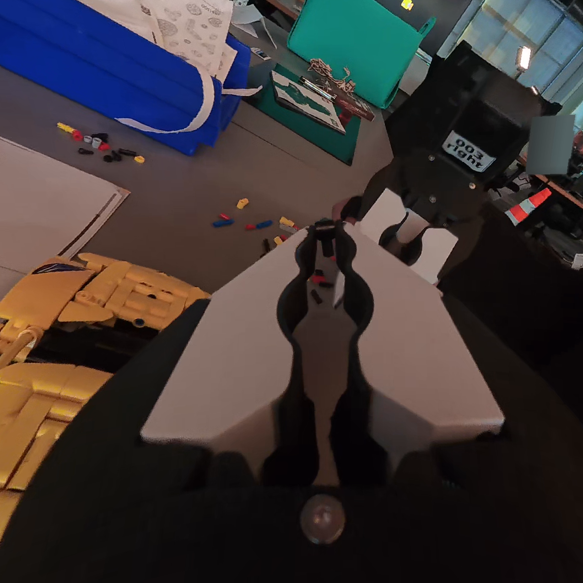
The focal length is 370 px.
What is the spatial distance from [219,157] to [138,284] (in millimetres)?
291

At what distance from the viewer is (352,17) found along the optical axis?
3.558 feet

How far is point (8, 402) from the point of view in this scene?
5.91 inches

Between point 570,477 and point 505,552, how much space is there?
2.0 cm

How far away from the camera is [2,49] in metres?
0.385

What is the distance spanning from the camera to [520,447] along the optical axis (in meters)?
0.061

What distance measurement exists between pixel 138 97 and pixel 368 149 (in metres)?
0.580

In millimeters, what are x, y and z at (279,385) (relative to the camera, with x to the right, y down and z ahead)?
(-2, 18, 75)

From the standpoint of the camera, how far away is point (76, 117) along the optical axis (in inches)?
15.74

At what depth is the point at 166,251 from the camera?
0.330 m

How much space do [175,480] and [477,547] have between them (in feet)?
0.145

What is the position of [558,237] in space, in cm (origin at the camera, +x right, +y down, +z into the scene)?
(279.2, -56.7, 352.5)

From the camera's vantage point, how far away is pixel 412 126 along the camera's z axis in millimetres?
1234

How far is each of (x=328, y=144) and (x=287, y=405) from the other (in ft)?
2.428

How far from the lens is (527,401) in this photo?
0.067 meters

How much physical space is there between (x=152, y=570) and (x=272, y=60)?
45.42 inches

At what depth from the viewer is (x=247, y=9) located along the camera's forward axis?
115.1 cm

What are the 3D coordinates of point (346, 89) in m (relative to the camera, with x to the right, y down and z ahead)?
(0.181, -0.655, 1.128)
